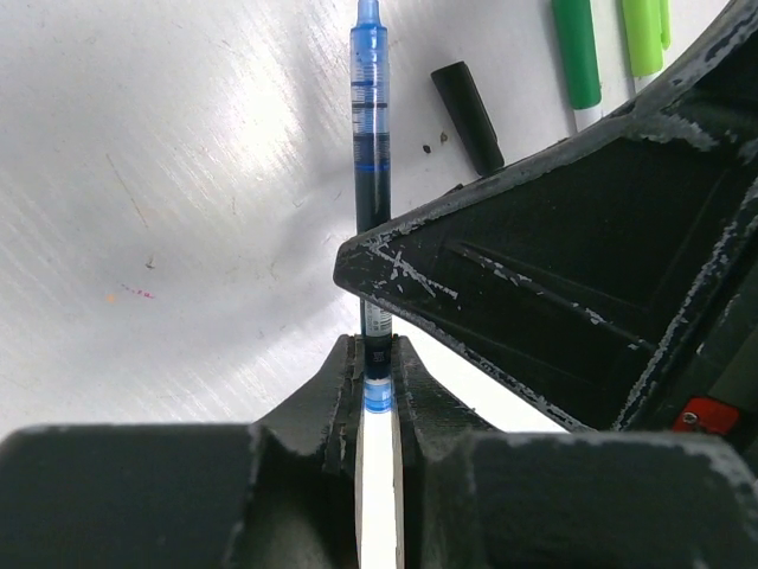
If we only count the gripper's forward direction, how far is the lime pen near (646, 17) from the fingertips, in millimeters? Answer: 108 mm
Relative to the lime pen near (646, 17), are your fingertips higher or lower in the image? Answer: Lower
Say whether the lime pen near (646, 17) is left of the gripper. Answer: No
